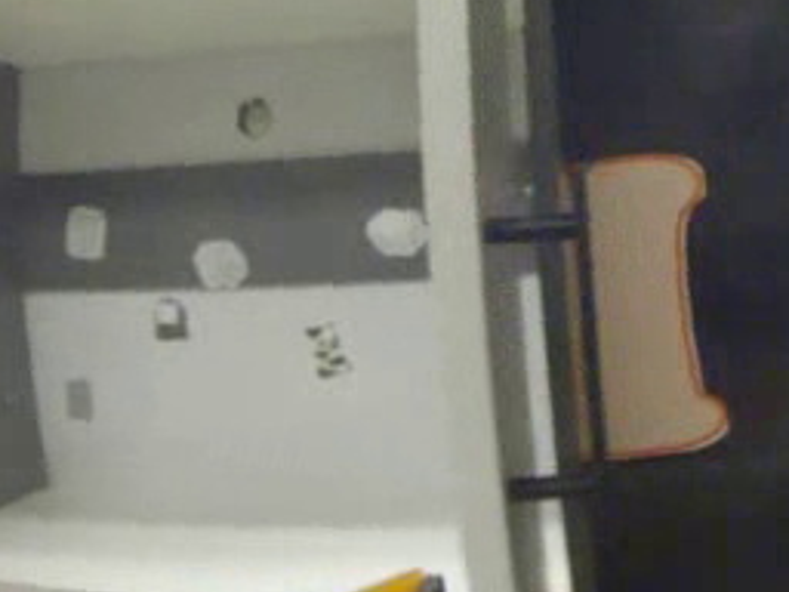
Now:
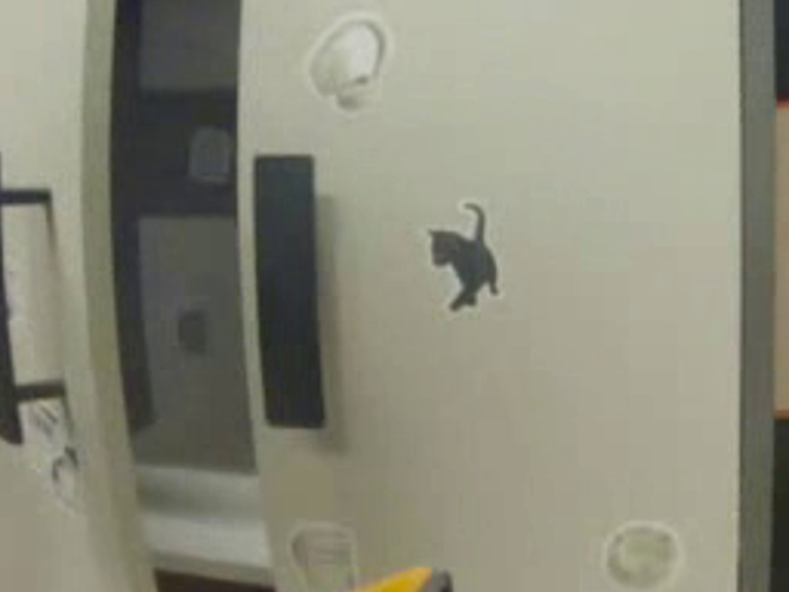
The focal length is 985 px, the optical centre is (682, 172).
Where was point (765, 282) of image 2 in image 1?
[565, 313]
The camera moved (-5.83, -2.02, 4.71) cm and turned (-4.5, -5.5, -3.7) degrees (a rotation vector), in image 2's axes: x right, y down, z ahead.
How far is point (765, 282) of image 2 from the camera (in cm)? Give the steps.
Match in image 1: (565, 313)
Lens distortion: too large to triangulate
Estimated depth ≈ 49.0 cm
